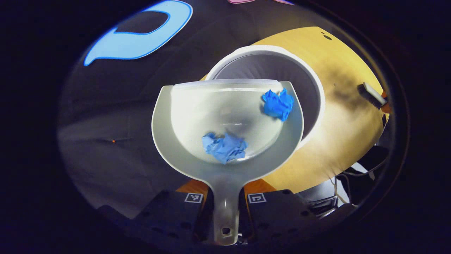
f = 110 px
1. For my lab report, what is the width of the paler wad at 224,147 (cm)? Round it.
5 cm.
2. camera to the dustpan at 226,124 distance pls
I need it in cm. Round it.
15 cm.
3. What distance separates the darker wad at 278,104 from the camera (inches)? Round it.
5 in.
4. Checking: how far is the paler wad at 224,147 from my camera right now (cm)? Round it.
14 cm.
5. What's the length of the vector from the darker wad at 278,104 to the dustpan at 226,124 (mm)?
75 mm.
